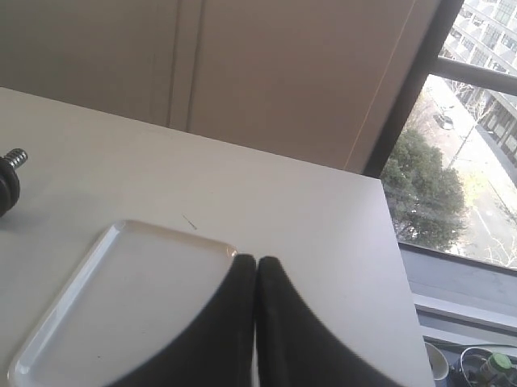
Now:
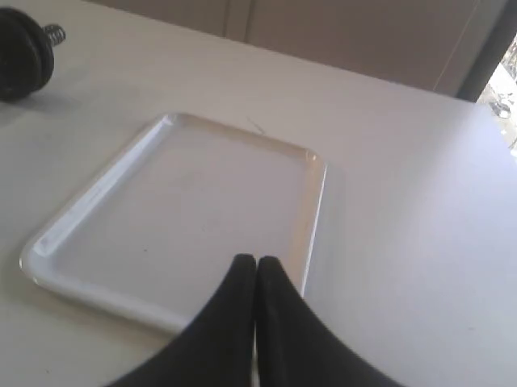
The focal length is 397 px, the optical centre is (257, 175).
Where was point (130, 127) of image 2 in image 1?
[84, 238]
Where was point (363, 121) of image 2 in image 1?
[277, 209]
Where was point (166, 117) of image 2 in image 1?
[113, 226]
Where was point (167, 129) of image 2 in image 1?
[115, 238]
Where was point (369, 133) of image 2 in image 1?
[281, 221]
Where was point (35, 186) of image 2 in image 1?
[11, 307]
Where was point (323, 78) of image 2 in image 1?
[248, 166]
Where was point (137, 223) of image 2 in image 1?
[93, 332]
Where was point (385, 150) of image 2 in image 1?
[293, 237]
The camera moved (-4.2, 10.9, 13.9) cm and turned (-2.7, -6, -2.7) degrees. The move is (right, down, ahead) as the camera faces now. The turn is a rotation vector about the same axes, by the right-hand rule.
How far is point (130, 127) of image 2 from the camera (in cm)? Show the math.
In image 1: (84, 238)
Lens distortion: small
Without the rotation = (84, 238) rotated by (2.7, 6, 2.7) degrees = (130, 210)
Shift in y = 210 − 127 = 83 px
Pixels from centre = 210 − 175 = 35 px
Depth = (focal length × move down − pixels from centre × move ahead) ÷ shift = (397 × 10.9 − 35 × 13.9) ÷ 83 = (4327.3 − 486.5) ÷ 83 = 3840.8 ÷ 83 = 46.3 cm
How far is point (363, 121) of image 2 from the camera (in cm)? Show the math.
In image 1: (277, 209)
Lens distortion: small
Without the rotation = (277, 209) rotated by (2.7, 6, 2.7) degrees = (318, 192)
Shift in y = 192 − 121 = 71 px
Pixels from centre = 192 − 175 = 17 px
Depth = (focal length × move down − pixels from centre × move ahead) ÷ shift = (397 × 10.9 − 17 × 13.9) ÷ 71 = (4327.3 − 236.3) ÷ 71 = 4091 ÷ 71 = 57.6 cm
